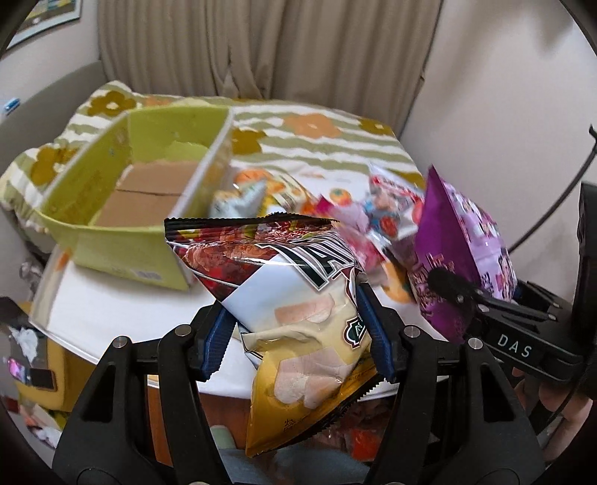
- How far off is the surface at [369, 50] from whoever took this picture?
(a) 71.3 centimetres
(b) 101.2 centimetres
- (b)
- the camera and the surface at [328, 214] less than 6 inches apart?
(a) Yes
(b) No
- (b)
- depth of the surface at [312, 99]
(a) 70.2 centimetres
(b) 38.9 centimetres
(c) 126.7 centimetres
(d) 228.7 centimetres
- (c)
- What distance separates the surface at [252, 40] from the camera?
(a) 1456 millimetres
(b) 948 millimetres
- (b)
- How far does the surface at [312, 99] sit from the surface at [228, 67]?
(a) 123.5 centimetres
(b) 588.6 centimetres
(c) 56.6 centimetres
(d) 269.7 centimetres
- (c)
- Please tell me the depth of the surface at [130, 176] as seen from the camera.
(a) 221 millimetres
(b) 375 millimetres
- (b)
